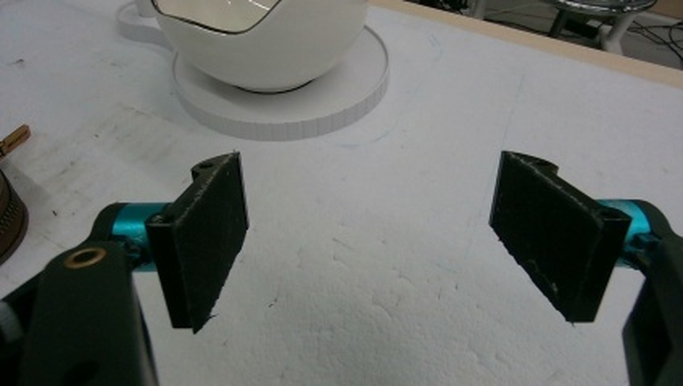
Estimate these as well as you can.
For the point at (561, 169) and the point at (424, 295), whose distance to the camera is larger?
point at (561, 169)

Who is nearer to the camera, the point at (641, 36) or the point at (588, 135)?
point at (588, 135)

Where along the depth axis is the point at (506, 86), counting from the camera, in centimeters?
27.6

